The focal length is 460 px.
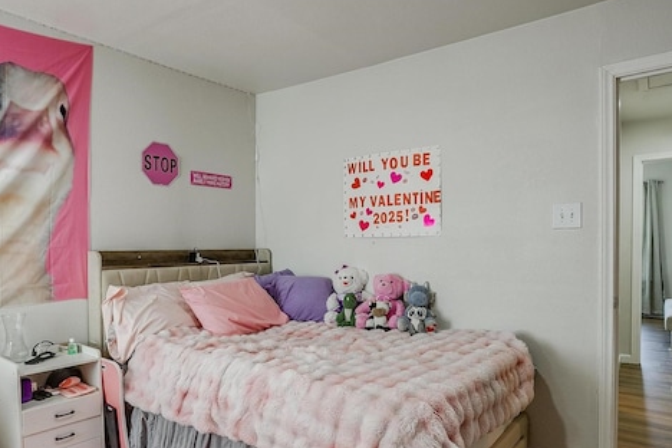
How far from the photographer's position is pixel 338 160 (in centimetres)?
333

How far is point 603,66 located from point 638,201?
2.86 m

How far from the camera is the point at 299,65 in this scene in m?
3.18

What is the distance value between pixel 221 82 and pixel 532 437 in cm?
307

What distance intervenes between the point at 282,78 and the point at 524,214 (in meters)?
1.91

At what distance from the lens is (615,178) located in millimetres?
2445

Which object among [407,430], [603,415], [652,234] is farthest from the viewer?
[652,234]

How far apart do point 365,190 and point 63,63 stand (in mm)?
1956

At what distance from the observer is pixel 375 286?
292 cm

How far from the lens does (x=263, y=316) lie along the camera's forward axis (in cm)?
275

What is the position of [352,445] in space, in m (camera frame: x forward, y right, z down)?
(1.42, 0.05, 0.70)

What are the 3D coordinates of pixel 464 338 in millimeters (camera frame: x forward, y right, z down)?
(2455, 666, 603)

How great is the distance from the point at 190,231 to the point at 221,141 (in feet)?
2.45

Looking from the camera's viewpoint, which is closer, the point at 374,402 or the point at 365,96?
the point at 374,402

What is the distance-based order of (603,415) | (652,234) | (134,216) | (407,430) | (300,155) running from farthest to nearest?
(652,234) → (300,155) → (134,216) → (603,415) → (407,430)

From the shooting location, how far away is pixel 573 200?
8.27ft

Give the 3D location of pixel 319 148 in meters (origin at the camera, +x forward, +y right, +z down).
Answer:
(3.42, -0.13, -0.54)

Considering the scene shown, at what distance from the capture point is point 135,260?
9.02 ft

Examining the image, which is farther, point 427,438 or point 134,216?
point 134,216

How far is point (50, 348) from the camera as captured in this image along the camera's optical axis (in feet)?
7.42

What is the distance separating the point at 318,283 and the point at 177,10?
1.78 meters

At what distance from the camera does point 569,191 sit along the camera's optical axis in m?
2.54

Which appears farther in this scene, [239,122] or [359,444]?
[239,122]
